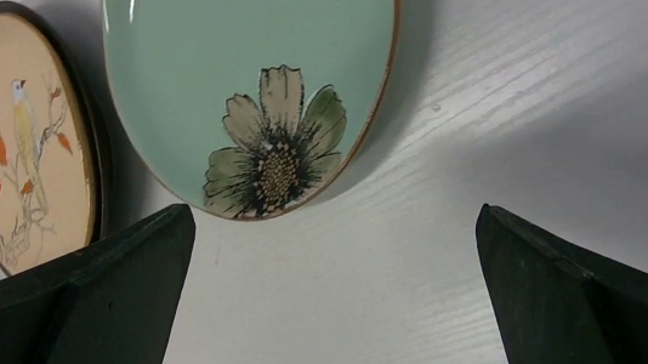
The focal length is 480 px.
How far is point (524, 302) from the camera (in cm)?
11.1
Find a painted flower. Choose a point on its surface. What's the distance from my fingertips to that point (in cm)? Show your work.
Where the fingertips would meet: at (332, 215), depth: about 14.9 cm
Painted flower: at (283, 157), depth: about 23.3 cm
Ahead = object depth - fingertip depth = 23.3 - 14.9 = 8.4 cm
Right of the fingertips: about -2.4 cm
Down from the fingertips: about -1.7 cm
Straight-line distance = sqrt(ahead^2 + right^2 + down^2) = sqrt(8.4^2 + (-2.4)^2 + (-1.7)^2) = 8.9 cm
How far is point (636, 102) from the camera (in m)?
0.156
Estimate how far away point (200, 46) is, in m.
0.267
